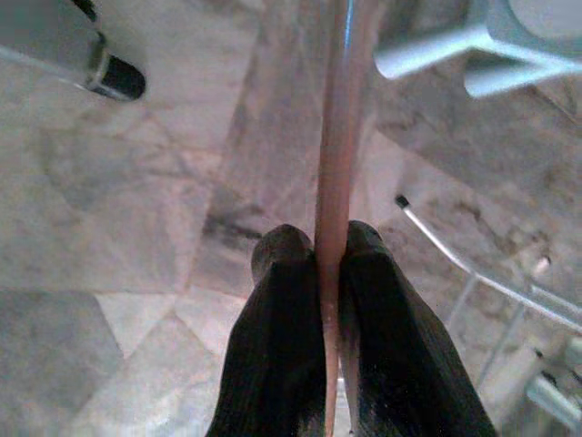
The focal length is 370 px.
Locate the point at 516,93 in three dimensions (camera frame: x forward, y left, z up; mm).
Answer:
(927, -567, 305)

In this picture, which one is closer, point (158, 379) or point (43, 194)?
point (43, 194)

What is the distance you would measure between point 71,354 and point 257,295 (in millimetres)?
876

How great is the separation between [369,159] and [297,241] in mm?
804

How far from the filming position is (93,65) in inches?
14.89

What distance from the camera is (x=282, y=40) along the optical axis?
2.408ft

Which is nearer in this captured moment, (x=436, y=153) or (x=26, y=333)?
(x=26, y=333)

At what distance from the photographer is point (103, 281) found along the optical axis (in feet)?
2.459

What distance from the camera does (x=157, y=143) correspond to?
71.5 centimetres

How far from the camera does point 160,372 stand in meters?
0.836

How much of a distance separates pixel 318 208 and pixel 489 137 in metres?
1.014

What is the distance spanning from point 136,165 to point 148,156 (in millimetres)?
29

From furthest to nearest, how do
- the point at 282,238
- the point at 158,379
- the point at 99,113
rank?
the point at 158,379
the point at 99,113
the point at 282,238

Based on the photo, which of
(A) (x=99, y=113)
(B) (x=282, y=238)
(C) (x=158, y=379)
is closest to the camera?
(B) (x=282, y=238)

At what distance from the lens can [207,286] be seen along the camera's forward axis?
815 millimetres

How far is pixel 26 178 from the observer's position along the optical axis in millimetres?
667

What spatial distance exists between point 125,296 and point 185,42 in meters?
0.518

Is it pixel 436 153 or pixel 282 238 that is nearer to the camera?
pixel 282 238

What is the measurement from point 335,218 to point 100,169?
728mm

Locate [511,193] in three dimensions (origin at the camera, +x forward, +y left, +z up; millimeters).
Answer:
(1004, -601, 57)

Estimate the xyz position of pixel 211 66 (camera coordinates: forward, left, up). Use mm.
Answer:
(708, 152, 284)

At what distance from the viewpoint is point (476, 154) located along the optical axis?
3.082 ft

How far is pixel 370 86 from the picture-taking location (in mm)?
815
